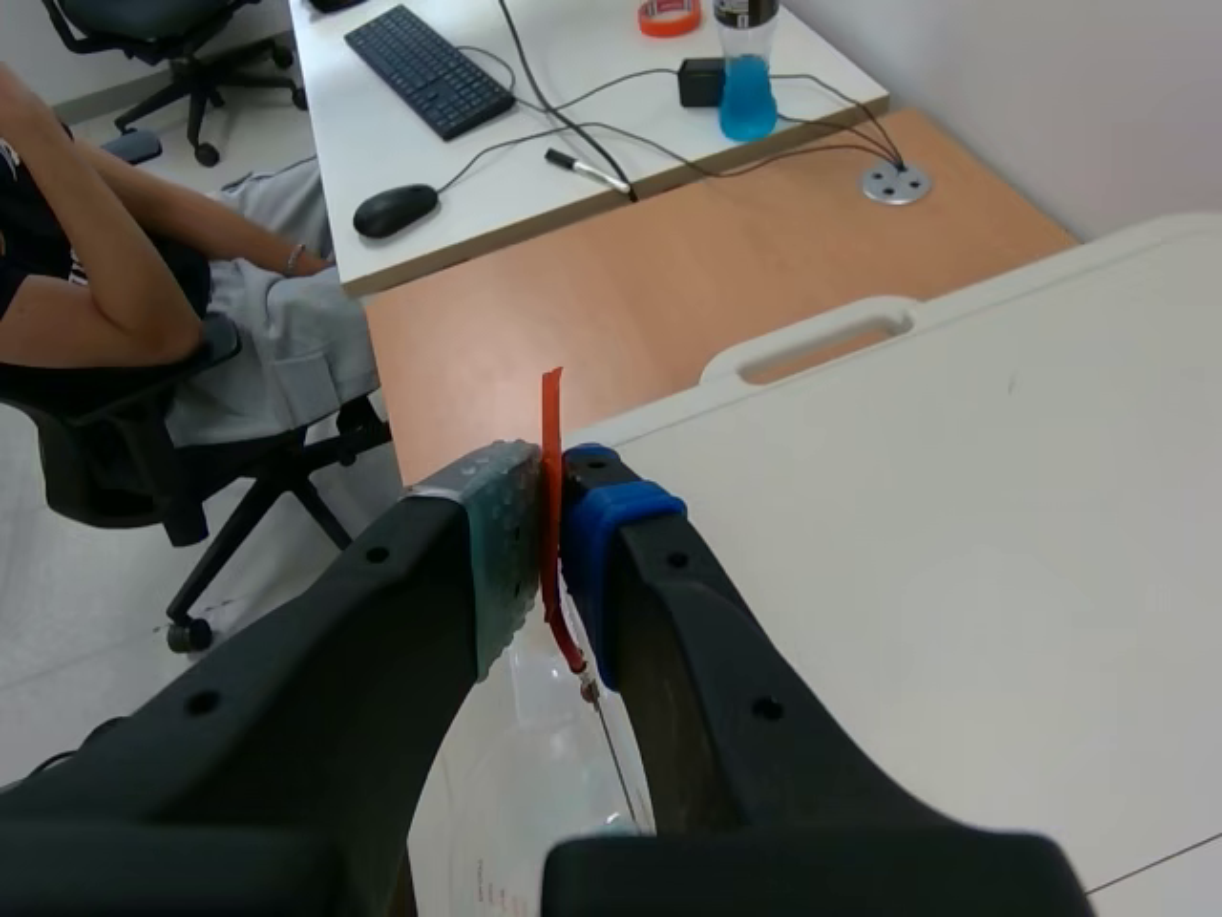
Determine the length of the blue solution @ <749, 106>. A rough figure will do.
4 inches.
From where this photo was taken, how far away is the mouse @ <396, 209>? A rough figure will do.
34 inches.
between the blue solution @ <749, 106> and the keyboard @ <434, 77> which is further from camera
The keyboard.
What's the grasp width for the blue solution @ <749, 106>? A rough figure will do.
2 inches.
